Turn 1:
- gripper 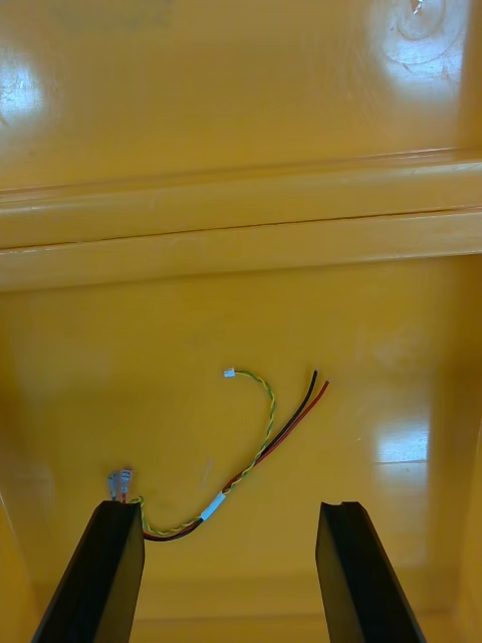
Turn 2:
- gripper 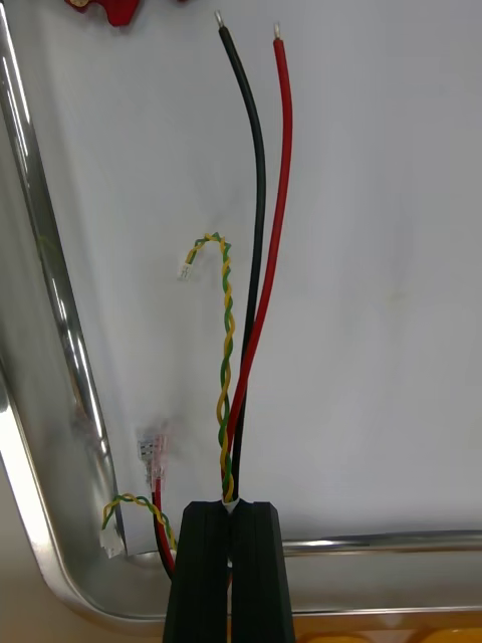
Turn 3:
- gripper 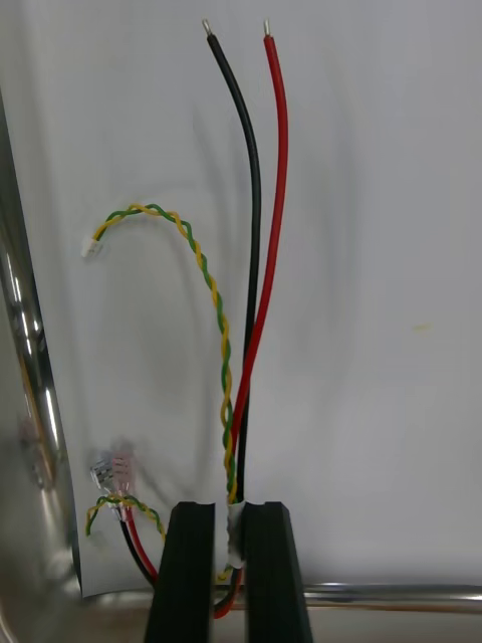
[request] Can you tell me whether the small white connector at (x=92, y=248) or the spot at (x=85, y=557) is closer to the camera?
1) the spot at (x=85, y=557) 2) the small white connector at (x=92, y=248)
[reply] 2) the small white connector at (x=92, y=248)
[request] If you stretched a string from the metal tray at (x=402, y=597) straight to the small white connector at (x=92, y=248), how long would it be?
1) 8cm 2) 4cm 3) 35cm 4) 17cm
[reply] 4) 17cm
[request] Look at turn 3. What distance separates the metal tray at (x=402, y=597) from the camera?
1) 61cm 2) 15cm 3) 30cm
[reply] 2) 15cm
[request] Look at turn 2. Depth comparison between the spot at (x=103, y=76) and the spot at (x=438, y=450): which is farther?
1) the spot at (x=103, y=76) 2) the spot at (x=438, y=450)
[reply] 2) the spot at (x=438, y=450)
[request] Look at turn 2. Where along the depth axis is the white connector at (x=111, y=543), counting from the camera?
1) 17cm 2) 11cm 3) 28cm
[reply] 1) 17cm
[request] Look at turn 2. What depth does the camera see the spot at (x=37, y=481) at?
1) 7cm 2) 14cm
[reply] 2) 14cm
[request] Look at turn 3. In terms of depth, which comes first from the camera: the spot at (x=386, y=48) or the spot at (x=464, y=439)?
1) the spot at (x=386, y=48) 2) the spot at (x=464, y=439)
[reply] 1) the spot at (x=386, y=48)
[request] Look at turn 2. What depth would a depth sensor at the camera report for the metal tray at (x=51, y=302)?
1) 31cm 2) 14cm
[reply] 2) 14cm
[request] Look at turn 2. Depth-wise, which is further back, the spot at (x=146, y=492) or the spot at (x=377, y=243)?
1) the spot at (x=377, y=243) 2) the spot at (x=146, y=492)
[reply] 2) the spot at (x=146, y=492)
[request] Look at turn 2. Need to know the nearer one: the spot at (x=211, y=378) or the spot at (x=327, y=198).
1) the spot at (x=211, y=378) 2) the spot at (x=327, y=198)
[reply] 2) the spot at (x=327, y=198)
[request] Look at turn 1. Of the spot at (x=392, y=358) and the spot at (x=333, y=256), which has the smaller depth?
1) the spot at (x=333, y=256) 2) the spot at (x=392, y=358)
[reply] 1) the spot at (x=333, y=256)
